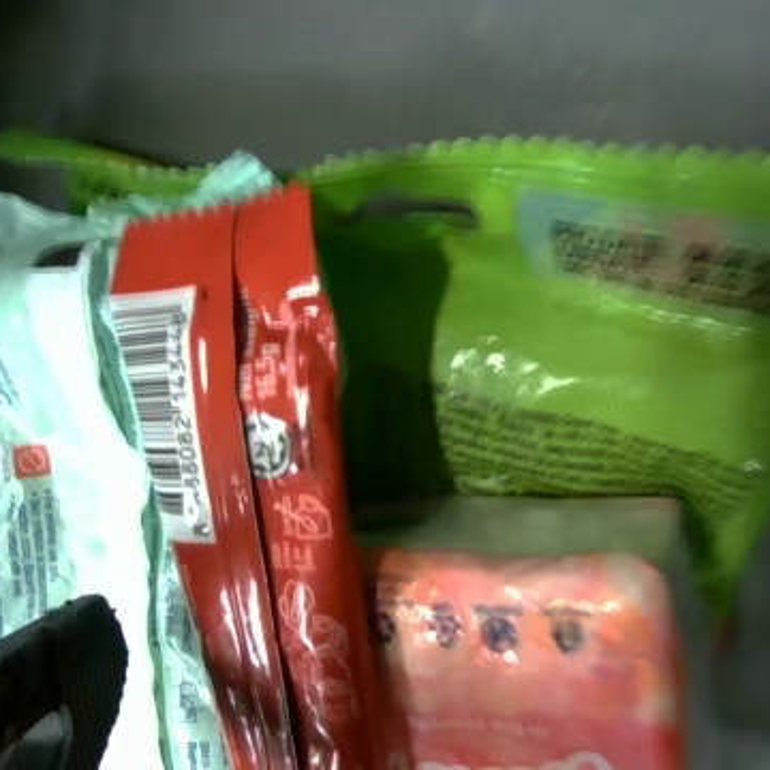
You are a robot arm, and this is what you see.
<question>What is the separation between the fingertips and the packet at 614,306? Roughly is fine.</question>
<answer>5cm</answer>
